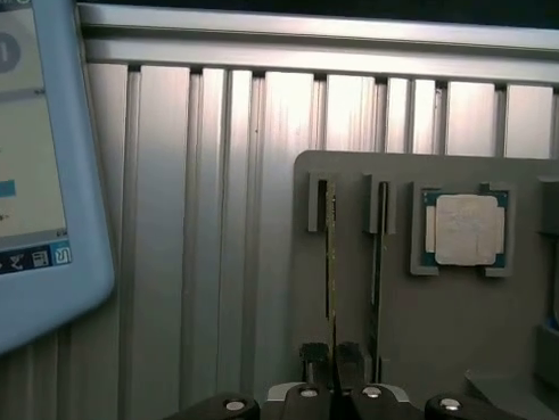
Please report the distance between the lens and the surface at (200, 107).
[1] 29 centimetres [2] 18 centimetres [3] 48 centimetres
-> [1]
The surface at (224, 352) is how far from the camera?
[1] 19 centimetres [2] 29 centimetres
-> [2]
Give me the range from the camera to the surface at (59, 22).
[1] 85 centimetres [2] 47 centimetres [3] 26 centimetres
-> [3]
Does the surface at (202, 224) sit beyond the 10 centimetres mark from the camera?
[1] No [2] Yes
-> [2]
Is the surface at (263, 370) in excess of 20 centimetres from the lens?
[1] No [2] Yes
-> [2]
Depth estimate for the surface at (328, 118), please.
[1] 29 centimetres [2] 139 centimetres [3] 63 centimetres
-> [1]
